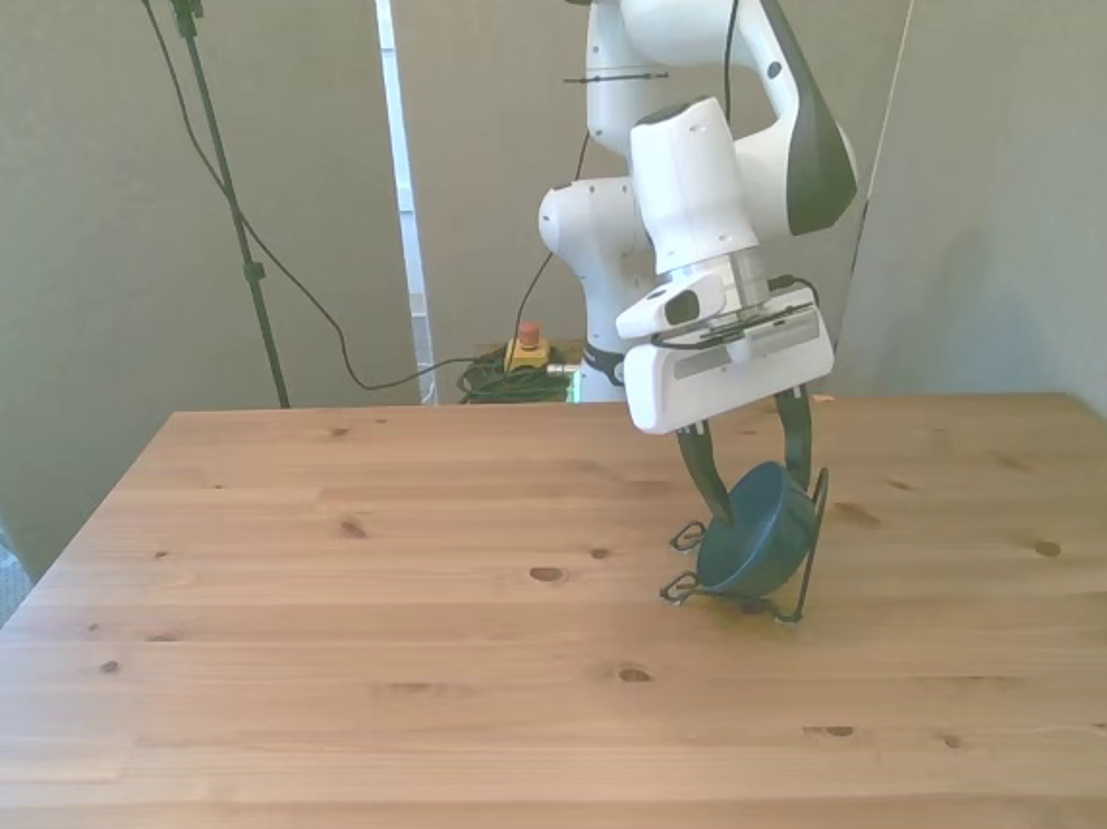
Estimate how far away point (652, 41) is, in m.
0.751
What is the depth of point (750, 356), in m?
0.643
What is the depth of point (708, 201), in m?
0.595
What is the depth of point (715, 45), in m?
0.729
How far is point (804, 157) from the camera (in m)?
0.631
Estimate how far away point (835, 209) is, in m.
0.649
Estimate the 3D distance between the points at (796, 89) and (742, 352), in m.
0.237
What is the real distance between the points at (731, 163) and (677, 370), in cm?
16.6
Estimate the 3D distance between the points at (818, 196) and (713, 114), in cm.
11.7
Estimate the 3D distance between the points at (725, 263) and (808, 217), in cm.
11.4
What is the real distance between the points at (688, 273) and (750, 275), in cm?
4.9
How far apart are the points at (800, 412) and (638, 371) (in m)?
0.168
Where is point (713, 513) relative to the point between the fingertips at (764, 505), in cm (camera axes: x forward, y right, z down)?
-1.4, -4.8, 0.6
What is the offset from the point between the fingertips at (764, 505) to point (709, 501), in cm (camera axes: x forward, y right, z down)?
-1.8, -5.3, -0.4
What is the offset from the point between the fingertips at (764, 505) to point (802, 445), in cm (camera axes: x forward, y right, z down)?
-0.1, 3.4, -5.3
